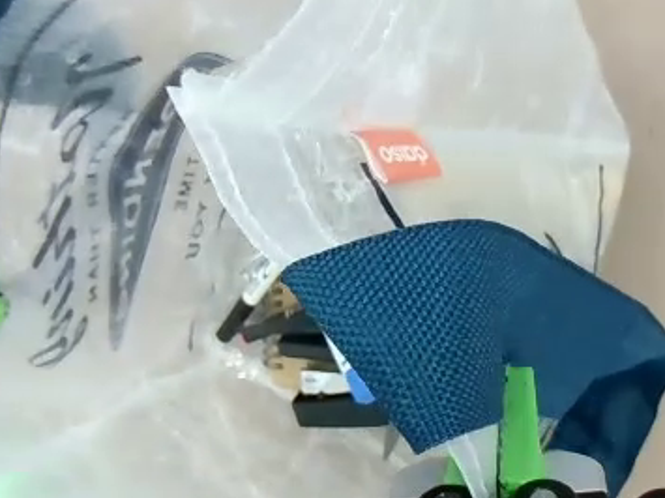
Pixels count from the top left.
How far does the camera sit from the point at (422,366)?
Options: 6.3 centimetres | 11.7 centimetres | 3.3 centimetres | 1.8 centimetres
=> 11.7 centimetres
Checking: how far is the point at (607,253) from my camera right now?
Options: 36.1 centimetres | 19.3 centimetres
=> 36.1 centimetres
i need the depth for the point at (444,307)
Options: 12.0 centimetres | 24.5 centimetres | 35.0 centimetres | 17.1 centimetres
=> 12.0 centimetres
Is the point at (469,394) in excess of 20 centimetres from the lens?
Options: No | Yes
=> No
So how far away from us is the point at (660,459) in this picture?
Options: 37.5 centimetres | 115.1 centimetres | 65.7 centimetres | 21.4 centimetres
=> 37.5 centimetres
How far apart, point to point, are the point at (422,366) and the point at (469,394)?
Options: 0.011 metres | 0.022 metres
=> 0.011 metres
